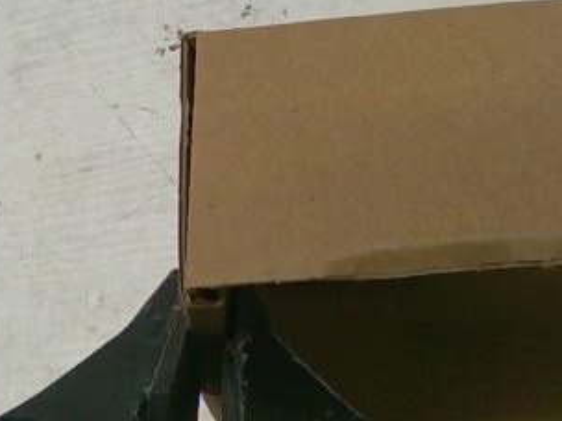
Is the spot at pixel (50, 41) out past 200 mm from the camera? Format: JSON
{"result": true}
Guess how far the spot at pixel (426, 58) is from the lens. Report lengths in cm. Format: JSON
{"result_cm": 12.1}
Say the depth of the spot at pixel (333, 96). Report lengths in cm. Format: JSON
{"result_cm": 12.1}
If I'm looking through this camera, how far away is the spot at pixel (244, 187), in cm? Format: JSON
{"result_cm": 11.6}
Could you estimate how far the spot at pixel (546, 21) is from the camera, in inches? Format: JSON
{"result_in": 4.8}
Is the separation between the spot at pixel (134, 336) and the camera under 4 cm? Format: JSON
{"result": false}
